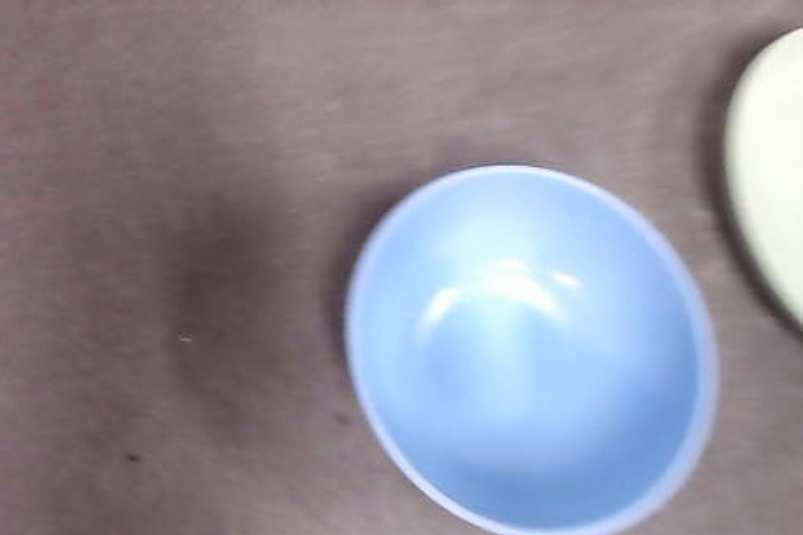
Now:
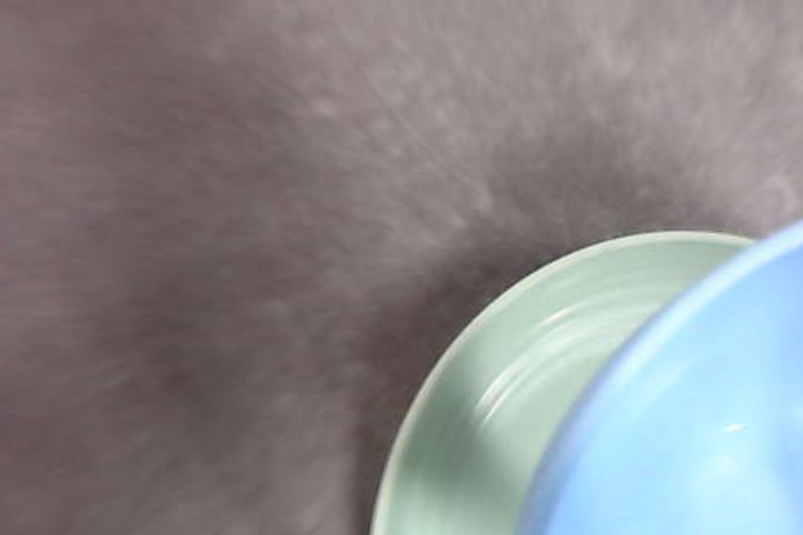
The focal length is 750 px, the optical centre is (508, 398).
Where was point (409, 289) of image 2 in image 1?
[746, 28]
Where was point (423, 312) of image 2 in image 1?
[751, 42]
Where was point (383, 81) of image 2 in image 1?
out of view
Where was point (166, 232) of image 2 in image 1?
out of view
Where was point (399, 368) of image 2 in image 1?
[736, 65]
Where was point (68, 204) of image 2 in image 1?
out of view
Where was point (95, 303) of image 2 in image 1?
out of view
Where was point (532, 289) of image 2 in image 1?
out of view
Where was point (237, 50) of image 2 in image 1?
out of view
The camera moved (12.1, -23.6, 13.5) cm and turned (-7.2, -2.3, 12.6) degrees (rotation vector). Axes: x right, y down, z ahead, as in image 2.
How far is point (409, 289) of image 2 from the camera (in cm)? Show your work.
In image 1: (746, 28)
Lens distortion: small
Corrected for the turn = (746, 28) rotated by (7.2, 2.3, -12.6) degrees = (694, -155)
Parallax in y = -155 - 289 = -444 px
Pixels from centre = -155 - 398 = -553 px
Depth = (focal length * move down - pixels from centre * move ahead) / parallax = (750 * (-23.6) - (-553) * 13.5) / (-444) = (-17700 - (-7465.5)) / (-444) = -10234.5 / (-444) = 23.1 cm
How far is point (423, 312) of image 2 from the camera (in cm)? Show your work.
In image 1: (751, 42)
Lens distortion: small
Corrected for the turn = (751, 42) rotated by (7.2, 2.3, -12.6) degrees = (702, -140)
Parallax in y = -140 - 312 = -452 px
Pixels from centre = -140 - 398 = -538 px
Depth = (focal length * move down - pixels from centre * move ahead) / parallax = (750 * (-23.6) - (-538) * 13.5) / (-452) = (-17700 - (-7263)) / (-452) = -10437 / (-452) = 23.1 cm
